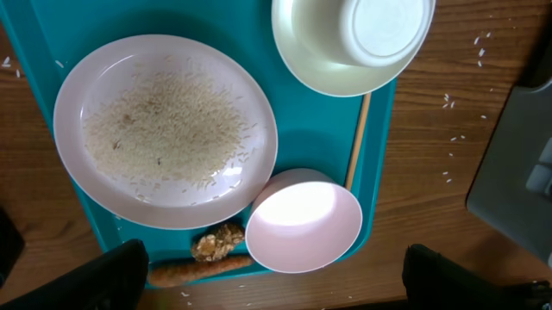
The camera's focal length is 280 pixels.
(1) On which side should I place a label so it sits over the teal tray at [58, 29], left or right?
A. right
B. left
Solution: B. left
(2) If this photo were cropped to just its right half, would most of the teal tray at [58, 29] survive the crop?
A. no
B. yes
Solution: A. no
